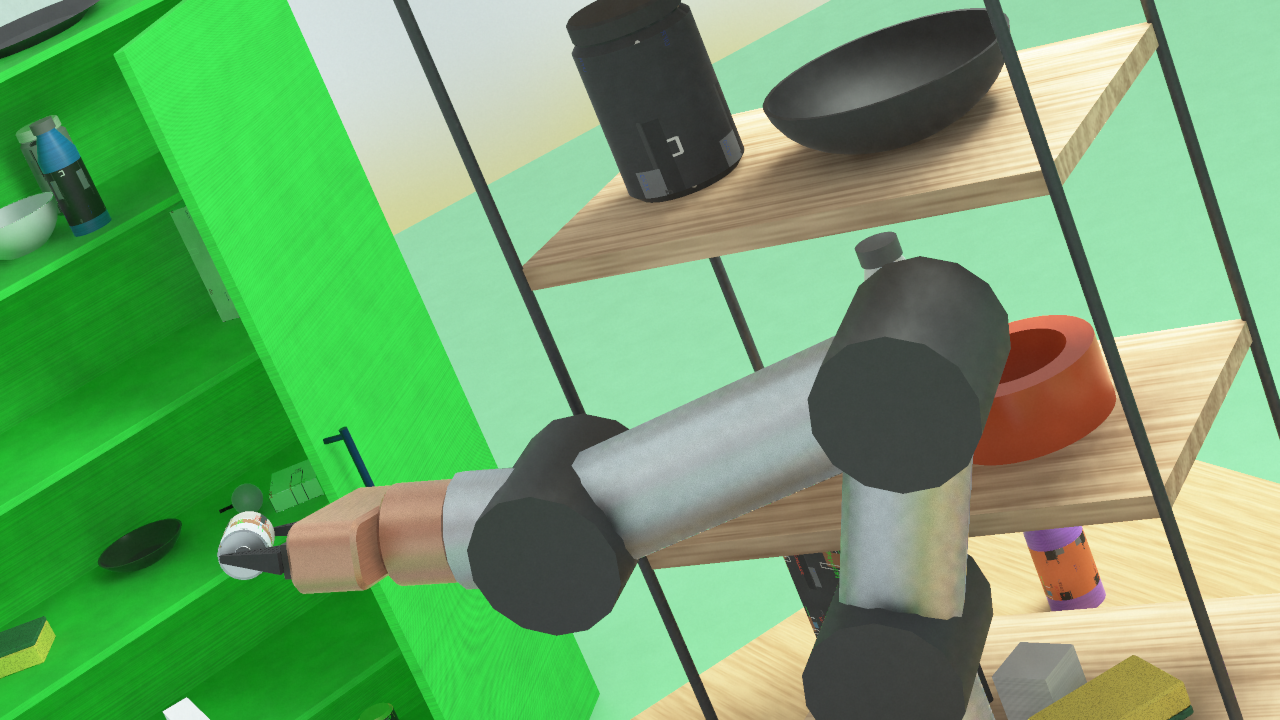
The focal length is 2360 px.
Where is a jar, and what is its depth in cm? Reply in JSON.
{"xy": [655, 96], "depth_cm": 150.5}
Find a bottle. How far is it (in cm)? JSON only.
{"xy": [1066, 568], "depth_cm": 175.6}
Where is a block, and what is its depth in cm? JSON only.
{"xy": [1037, 677], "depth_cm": 160.2}
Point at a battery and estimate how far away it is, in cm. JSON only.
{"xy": [245, 539], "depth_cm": 150.7}
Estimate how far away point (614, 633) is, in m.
3.597
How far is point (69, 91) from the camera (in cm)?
320.8
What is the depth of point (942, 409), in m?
1.287
